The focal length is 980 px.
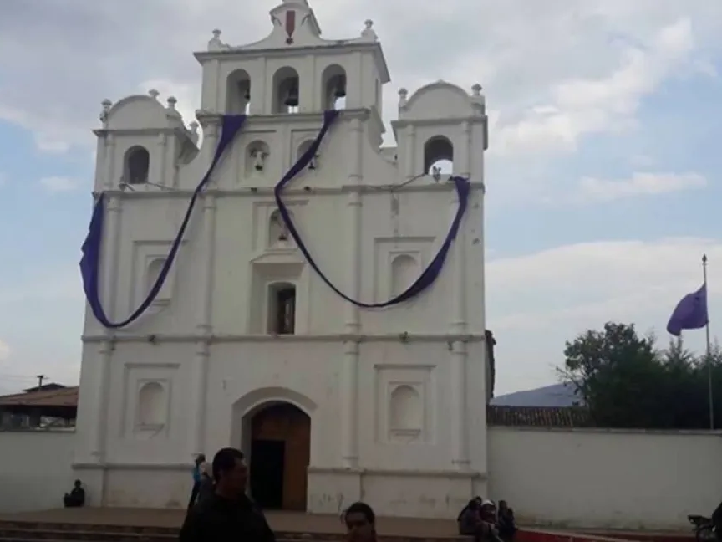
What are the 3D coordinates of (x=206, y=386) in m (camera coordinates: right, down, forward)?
(-3.78, 2.82, 23.99)

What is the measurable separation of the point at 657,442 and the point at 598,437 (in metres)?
1.30

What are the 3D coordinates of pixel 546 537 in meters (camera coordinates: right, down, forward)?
(3.38, 4.87, 18.04)

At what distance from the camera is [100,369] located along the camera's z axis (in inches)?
964

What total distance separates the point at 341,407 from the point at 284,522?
12.6 ft

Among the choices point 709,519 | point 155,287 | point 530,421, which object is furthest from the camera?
point 530,421

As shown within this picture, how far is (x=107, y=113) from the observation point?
86.7 ft

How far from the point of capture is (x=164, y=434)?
24.0m

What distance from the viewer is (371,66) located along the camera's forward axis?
2567 centimetres

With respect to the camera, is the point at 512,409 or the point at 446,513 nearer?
the point at 446,513

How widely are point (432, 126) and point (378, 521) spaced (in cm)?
992

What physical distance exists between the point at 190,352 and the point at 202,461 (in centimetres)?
488

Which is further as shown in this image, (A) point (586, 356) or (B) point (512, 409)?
(A) point (586, 356)

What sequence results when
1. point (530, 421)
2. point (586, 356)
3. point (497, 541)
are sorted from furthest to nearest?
1. point (586, 356)
2. point (530, 421)
3. point (497, 541)

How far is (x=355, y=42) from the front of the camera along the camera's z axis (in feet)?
84.1

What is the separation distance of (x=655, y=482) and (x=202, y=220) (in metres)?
12.7

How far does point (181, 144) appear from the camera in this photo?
86.4 feet

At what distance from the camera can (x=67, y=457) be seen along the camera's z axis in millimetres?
24239

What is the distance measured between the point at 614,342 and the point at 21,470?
35.9 meters

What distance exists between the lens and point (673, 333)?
24.9 m

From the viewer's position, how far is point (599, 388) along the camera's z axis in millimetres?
36534

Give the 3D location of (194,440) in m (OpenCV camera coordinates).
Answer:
(-4.03, 4.09, 23.61)
